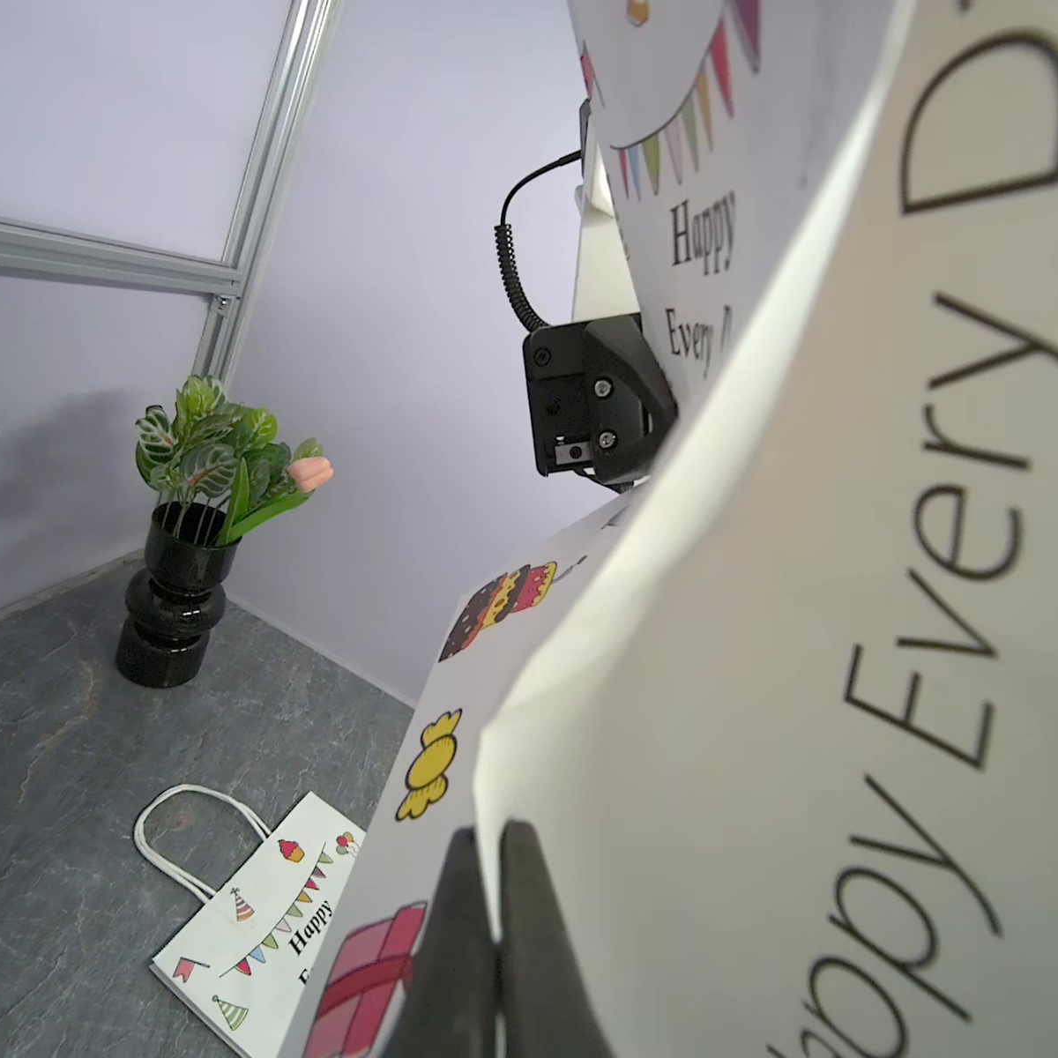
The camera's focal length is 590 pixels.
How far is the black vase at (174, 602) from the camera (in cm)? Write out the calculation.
True size: about 20.0 cm
Endpoints: (147, 686), (206, 507)
Size in the image = sqrt((206 - 147)^2 + (686 - 507)^2) = 188 px
Depth = focal length * true size / size in the image = 590 * 20.0 / 188 = 62.8 cm
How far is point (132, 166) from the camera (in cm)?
58.5
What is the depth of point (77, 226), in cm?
55.8
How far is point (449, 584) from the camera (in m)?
0.806
